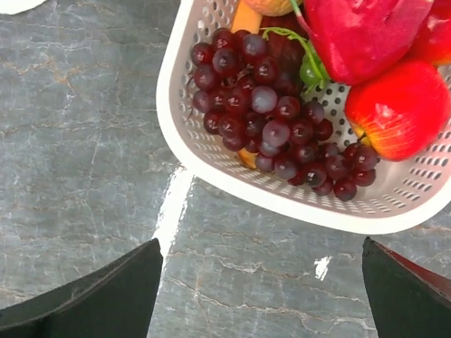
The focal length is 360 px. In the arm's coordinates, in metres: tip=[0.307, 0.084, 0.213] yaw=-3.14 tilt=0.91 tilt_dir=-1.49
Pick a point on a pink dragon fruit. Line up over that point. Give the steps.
Pink dragon fruit: at (358, 24)
Spot straight below the gripper: (284, 231)
Offset right in the picture ~ 0.054 m
Offset up in the picture ~ 0.135 m
Picture right, in the arm's axes = (cos(yaw), sin(yaw)) = (cos(-3.14), sin(-3.14)) = (-1.000, -0.002)
Picture up, in the arm's axes = (-sin(yaw), cos(yaw)) = (0.002, -1.000)
Move = offset right * picture right + offset up * picture up = 0.054 * (-1.000, -0.002) + 0.135 * (0.002, -1.000) = (-0.054, -0.135) m
New position = tip + move = (0.307, 0.084) + (-0.054, -0.135) = (0.253, -0.051) m
Distance to move = sqrt((-0.054)**2 + (-0.135)**2) = 0.145 m
Already lined up (within 0.02 m)? 0.145 >= 0.02, so no
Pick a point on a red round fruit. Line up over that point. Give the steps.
Red round fruit: at (398, 110)
Spot straight below the gripper: (284, 231)
Offset right in the picture ~ 0.088 m
Offset up in the picture ~ 0.091 m
Picture right, in the arm's axes = (cos(yaw), sin(yaw)) = (cos(-3.14), sin(-3.14)) = (-1.000, -0.002)
Picture up, in the arm's axes = (-sin(yaw), cos(yaw)) = (0.002, -1.000)
Move = offset right * picture right + offset up * picture up = 0.088 * (-1.000, -0.002) + 0.091 * (0.002, -1.000) = (-0.088, -0.091) m
New position = tip + move = (0.307, 0.084) + (-0.088, -0.091) = (0.219, -0.007) m
Distance to move = sqrt((-0.088)**2 + (-0.091)**2) = 0.127 m
Already lined up (within 0.02 m)? 0.127 >= 0.02, so no
